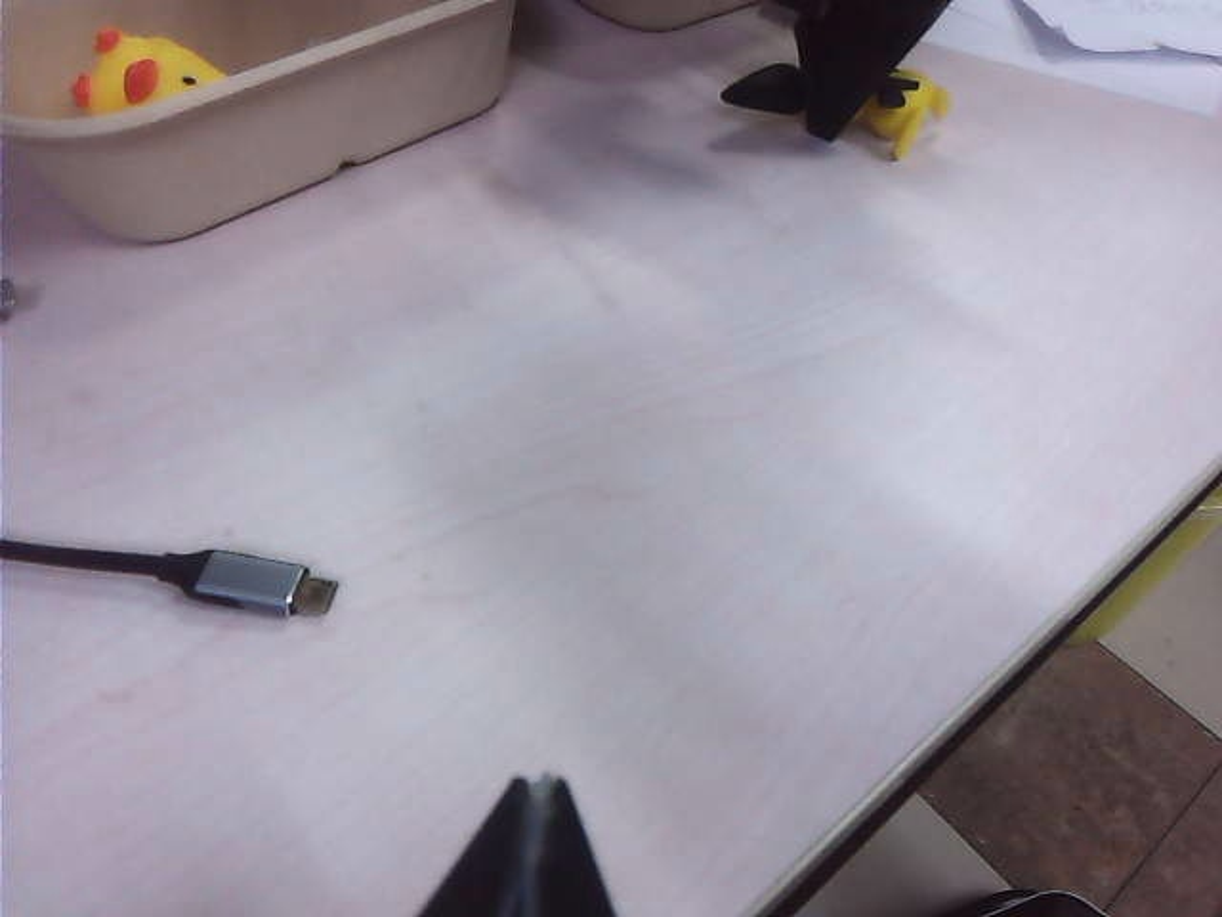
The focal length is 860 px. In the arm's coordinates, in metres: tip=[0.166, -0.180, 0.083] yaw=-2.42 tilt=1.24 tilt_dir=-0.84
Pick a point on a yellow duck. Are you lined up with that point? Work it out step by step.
Yellow duck: at (898, 113)
Going straight down, the gripper lands: below the picture
Error right in the picture: about 0.098 m
Error up in the picture: about 0.255 m
Picture right, in the arm's axes = (cos(yaw), sin(yaw)) = (cos(-2.42), sin(-2.42)) = (-0.751, -0.661)
Picture up, in the arm's axes = (-sin(yaw), cos(yaw)) = (0.661, -0.751)
Move = error right * picture right + error up * picture up = 0.098 * (-0.751, -0.661) + 0.255 * (0.661, -0.751) = (0.095, -0.256) m
Goal = tip + move = (0.166, -0.180) + (0.095, -0.256) = (0.261, -0.436) m
Length of the move = sqrt(0.095^2 + (-0.256)^2) = 0.273 m
Lined up (within 0.02 m)? 0.273 >= 0.02, so no
